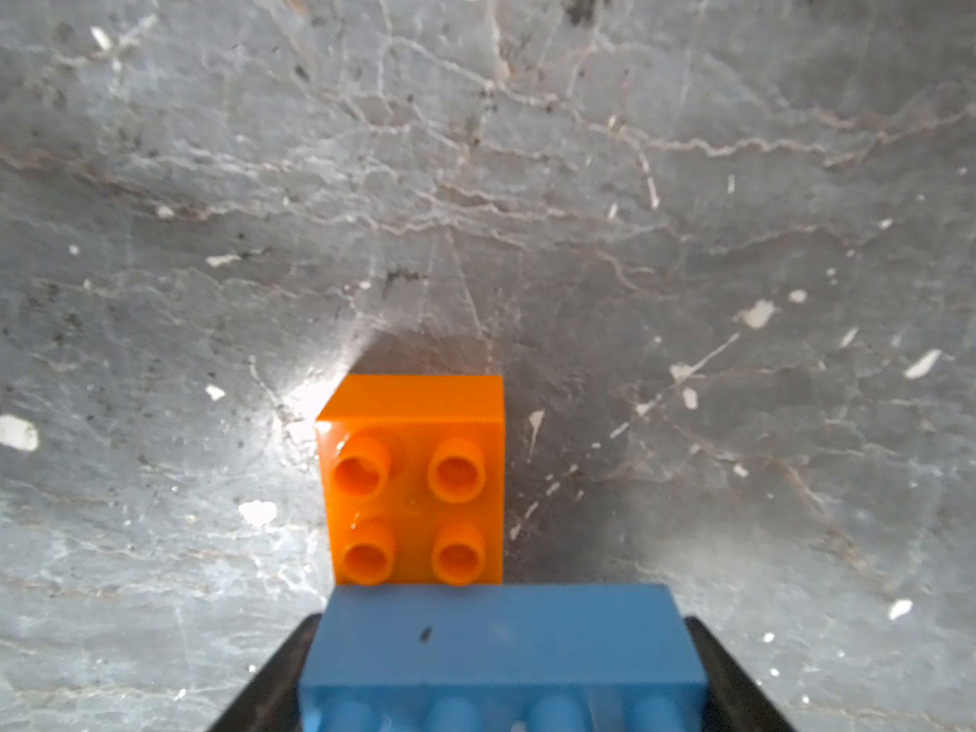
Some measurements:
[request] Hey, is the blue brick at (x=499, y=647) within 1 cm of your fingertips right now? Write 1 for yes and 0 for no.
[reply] 0
